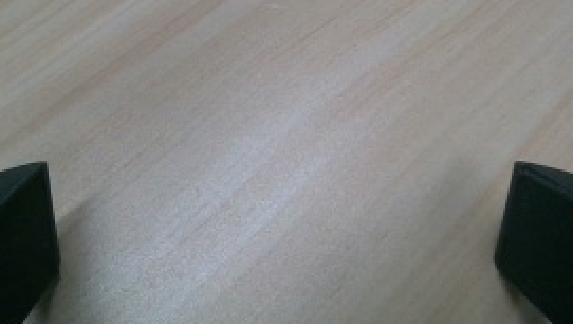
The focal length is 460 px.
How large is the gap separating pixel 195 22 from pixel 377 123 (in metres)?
0.060

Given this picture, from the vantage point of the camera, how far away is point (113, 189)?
0.110 metres

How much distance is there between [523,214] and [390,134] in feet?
0.140

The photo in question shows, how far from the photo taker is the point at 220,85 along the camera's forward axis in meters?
0.125

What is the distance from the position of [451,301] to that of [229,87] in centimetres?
7.5

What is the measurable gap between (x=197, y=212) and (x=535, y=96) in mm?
96

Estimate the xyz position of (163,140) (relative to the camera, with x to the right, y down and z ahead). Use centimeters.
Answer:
(-3.2, -0.5, 11.6)

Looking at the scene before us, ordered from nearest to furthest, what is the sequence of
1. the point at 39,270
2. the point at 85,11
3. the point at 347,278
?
the point at 39,270
the point at 347,278
the point at 85,11

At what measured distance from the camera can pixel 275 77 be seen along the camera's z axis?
0.128 m

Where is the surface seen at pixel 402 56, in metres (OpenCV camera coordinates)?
(0.033, -0.030, 0.135)

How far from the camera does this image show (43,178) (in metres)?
0.079

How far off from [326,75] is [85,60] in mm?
68

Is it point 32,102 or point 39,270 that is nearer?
point 39,270

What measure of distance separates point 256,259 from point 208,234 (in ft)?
0.042

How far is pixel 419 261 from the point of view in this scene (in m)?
0.110

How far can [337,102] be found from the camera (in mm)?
126

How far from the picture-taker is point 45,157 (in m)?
0.111

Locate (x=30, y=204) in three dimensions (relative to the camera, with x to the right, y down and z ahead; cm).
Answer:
(-4.4, 0.7, 7.5)

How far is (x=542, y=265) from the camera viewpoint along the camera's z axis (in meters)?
0.085

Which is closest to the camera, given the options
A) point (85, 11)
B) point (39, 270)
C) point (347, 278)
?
point (39, 270)

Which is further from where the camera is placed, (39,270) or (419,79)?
(419,79)

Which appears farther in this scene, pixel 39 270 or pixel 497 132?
pixel 497 132

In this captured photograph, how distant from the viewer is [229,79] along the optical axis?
0.413 feet
